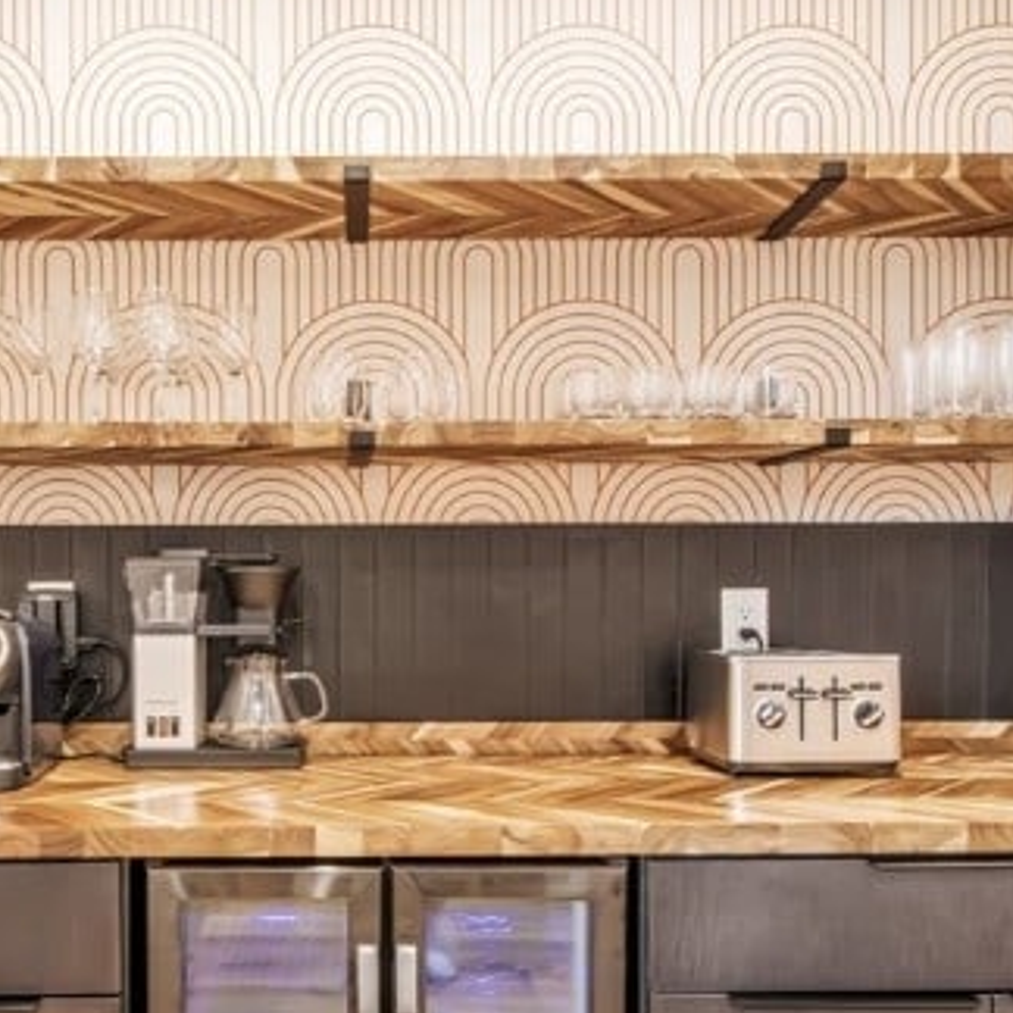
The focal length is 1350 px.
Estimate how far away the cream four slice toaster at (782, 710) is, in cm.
218.8
